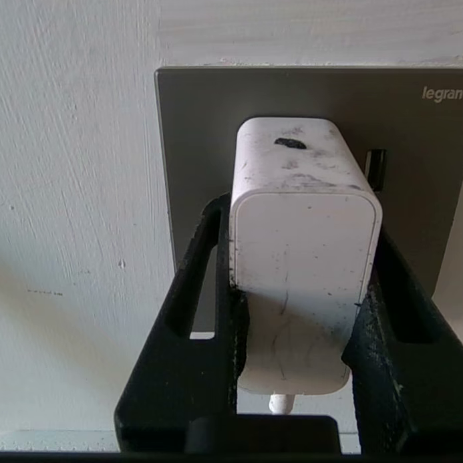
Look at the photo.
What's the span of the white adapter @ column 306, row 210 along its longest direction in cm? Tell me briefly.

I'd put the white adapter @ column 306, row 210 at 7.0 centimeters.

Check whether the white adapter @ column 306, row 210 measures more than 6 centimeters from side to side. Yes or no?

No.

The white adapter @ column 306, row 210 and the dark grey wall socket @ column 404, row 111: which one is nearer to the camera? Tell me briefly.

The white adapter, it seems.

